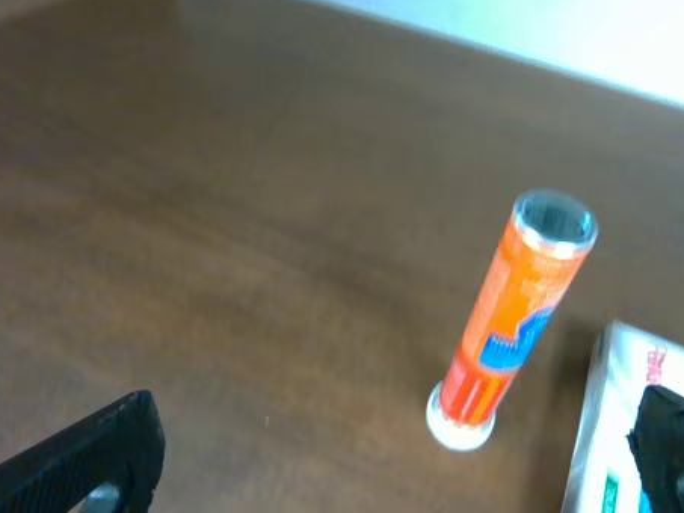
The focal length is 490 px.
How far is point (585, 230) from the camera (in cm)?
15.8
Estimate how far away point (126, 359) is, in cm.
25.0
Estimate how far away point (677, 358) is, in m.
0.264
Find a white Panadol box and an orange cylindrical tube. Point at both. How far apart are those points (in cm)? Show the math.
White Panadol box: pixel (637, 361), depth ≈ 25.9 cm
Orange cylindrical tube: pixel (547, 242), depth ≈ 15.1 cm
Gap in the image plane ≈ 10.2 cm
Depth gap = 25.9 - 15.1 = 10.8 cm
Distance = √(gap in the image plane² + depth gap²) = √(10.2² + 10.8²) = 14.9 cm
